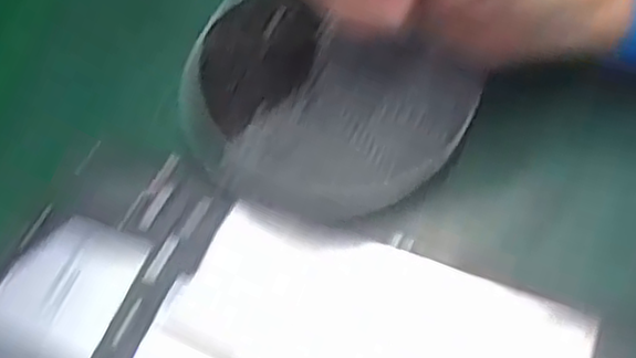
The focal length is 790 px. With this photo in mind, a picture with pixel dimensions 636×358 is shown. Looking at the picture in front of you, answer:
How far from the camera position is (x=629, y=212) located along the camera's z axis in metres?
0.33

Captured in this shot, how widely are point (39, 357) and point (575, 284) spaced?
0.21 m

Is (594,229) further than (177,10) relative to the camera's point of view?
No

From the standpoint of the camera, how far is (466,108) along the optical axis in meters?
0.31

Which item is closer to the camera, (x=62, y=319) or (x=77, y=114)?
(x=62, y=319)

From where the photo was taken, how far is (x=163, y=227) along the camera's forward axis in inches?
11.25

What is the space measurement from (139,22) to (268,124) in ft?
1.29

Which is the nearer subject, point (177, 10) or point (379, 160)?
point (379, 160)

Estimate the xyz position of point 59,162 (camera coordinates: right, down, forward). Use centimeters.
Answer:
(-22.6, -1.4, 69.8)

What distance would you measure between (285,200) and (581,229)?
0.428ft

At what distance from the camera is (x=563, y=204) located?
332 millimetres

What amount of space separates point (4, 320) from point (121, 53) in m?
0.45

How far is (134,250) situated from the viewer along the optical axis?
27.5 cm

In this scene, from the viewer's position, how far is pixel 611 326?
0.33m

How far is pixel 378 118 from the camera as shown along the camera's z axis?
315 mm

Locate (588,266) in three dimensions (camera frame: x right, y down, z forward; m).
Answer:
(0.115, 0.037, 0.332)

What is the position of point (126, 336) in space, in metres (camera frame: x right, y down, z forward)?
(-0.062, 0.051, 0.259)

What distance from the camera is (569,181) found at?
330 mm

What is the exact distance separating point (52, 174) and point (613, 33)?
53.5 cm

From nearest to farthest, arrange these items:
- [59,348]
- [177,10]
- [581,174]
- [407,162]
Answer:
[59,348] < [407,162] < [581,174] < [177,10]

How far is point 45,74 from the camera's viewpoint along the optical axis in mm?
685

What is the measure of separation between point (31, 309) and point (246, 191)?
0.08 metres

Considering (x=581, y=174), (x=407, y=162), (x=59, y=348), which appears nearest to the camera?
(x=59, y=348)
